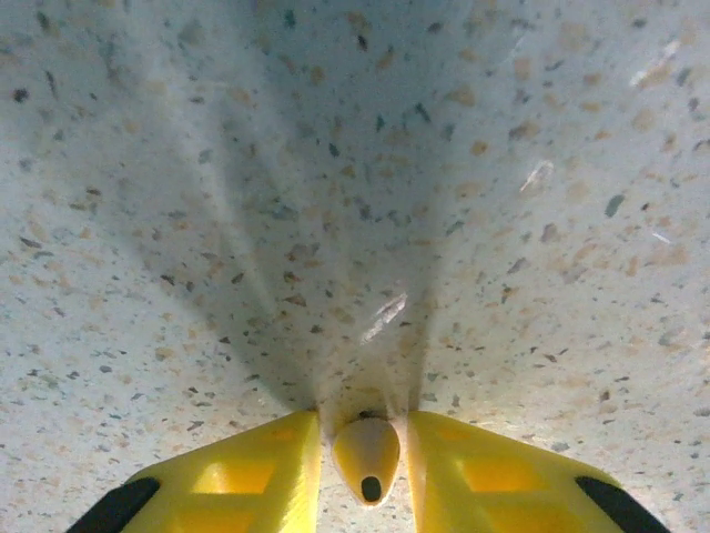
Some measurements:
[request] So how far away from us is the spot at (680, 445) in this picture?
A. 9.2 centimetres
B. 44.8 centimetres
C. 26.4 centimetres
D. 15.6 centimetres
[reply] A
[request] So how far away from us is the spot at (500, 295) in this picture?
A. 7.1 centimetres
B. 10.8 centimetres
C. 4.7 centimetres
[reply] A
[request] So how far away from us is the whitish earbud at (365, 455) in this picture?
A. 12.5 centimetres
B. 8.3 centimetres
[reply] B
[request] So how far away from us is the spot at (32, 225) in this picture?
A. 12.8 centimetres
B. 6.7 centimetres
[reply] B
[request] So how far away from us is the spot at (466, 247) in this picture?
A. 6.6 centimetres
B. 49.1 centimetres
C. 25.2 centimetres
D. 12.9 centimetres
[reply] A
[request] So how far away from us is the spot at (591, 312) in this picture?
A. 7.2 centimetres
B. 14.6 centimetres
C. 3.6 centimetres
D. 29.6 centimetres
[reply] A
